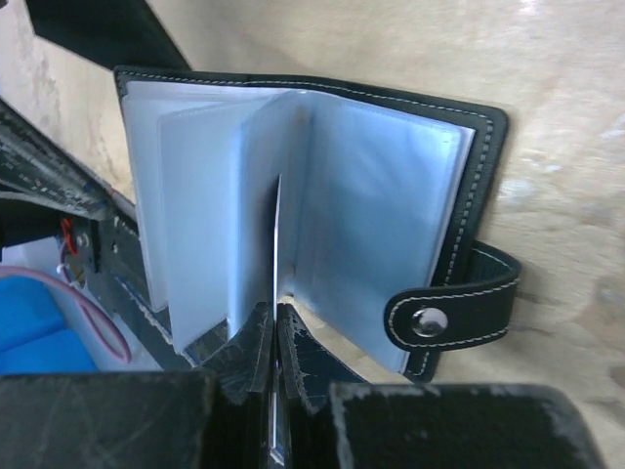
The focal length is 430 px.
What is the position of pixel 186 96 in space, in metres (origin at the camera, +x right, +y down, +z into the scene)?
(-0.048, -0.053, 0.159)

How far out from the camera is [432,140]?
0.135 meters

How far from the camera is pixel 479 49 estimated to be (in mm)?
124

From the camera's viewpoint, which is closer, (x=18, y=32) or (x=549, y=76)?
(x=549, y=76)

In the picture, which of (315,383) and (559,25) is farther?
(559,25)

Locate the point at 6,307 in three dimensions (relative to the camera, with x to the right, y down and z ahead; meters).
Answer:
(-0.434, 0.103, 0.564)

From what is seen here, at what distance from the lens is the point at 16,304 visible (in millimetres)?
574

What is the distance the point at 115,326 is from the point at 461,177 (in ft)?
1.293

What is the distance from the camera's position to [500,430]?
3.2 centimetres

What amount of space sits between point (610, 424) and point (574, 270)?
0.047 metres

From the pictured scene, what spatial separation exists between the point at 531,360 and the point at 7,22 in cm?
56.9

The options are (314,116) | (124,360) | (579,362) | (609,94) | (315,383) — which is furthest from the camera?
(124,360)

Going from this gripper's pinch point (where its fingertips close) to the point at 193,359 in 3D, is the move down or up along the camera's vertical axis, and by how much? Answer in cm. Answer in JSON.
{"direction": "down", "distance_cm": 6.3}

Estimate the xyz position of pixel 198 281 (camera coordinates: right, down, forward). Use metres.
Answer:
(-0.044, 0.018, 0.160)

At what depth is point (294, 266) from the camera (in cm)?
19.1

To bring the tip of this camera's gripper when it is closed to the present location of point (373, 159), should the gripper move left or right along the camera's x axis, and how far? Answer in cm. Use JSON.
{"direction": "right", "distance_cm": 3.4}

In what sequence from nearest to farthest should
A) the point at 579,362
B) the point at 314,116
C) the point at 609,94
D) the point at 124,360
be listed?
the point at 609,94, the point at 579,362, the point at 314,116, the point at 124,360

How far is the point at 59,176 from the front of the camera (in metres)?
0.124

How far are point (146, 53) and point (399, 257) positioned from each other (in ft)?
0.403

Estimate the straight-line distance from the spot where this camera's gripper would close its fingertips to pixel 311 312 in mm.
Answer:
54

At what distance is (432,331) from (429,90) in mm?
75

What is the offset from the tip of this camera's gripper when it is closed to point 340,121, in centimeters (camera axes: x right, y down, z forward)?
(2.2, -6.9, 0.9)

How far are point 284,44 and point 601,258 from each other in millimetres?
134

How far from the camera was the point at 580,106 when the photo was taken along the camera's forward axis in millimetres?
112

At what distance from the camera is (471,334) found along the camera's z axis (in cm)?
12.7

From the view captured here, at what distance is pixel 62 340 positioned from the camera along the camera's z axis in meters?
0.547

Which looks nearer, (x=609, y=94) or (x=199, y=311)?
(x=609, y=94)
